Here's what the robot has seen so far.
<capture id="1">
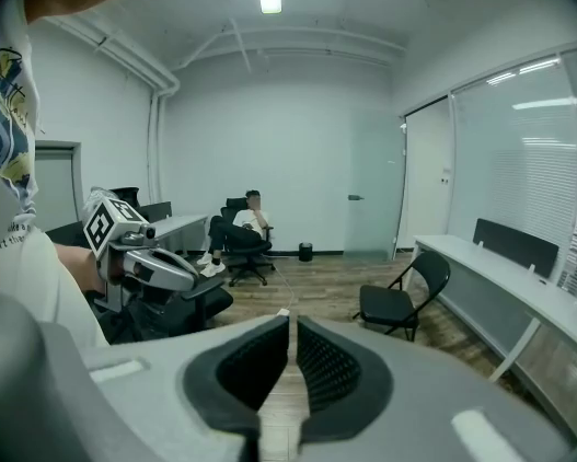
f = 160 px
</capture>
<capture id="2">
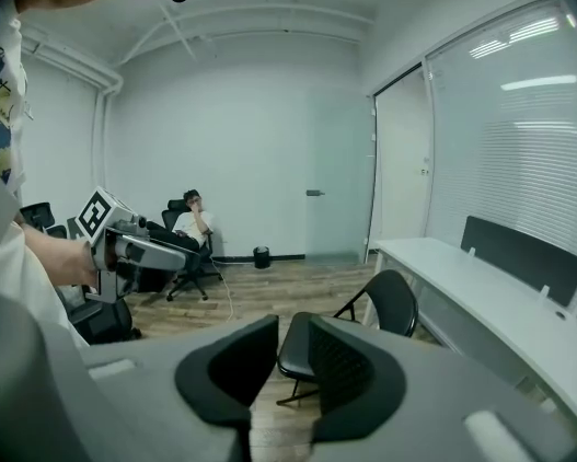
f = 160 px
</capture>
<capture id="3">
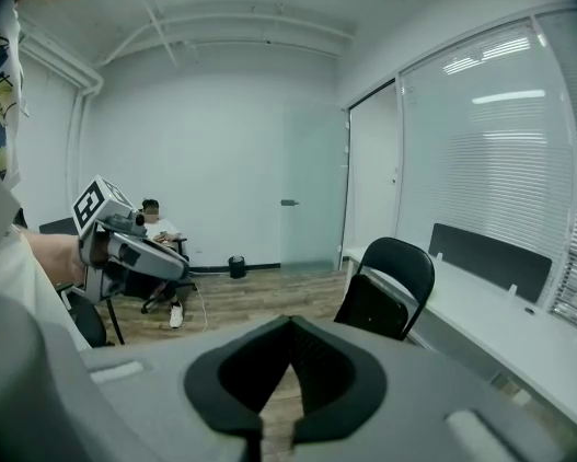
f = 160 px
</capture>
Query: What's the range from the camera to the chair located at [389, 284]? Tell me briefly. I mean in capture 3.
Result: That's 2.5 ft.
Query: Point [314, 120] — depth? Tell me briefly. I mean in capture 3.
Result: I'd estimate 6.3 ft.
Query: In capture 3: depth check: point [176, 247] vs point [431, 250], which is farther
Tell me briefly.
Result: My answer is point [176, 247].
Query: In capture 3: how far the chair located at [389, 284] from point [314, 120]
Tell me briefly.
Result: About 6.8 ft.
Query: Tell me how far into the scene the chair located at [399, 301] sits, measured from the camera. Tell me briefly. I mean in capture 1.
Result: I'd estimate 3.3 ft.
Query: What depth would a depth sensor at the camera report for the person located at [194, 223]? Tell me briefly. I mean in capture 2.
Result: 5.7 ft.
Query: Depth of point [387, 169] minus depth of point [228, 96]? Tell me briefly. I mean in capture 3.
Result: About 2.4 ft further away.
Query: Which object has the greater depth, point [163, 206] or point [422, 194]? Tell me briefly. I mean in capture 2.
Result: Point [422, 194], by depth.
